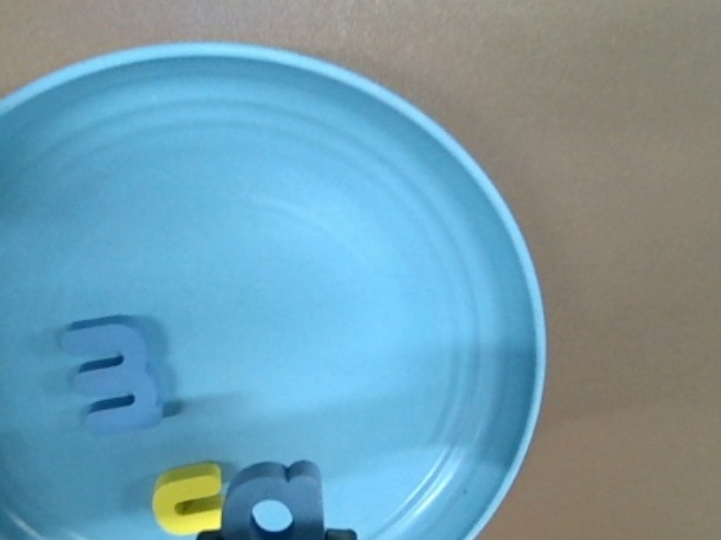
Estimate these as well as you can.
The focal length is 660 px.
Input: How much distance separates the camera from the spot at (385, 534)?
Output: 22.5 cm.
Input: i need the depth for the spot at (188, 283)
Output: 19.4 cm.
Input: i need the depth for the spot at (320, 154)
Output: 19.0 cm.
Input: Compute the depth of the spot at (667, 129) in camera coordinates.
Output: 21.5 cm.
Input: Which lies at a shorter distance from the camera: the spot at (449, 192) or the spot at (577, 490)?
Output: The spot at (449, 192).
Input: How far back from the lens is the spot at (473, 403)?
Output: 21.8 cm.
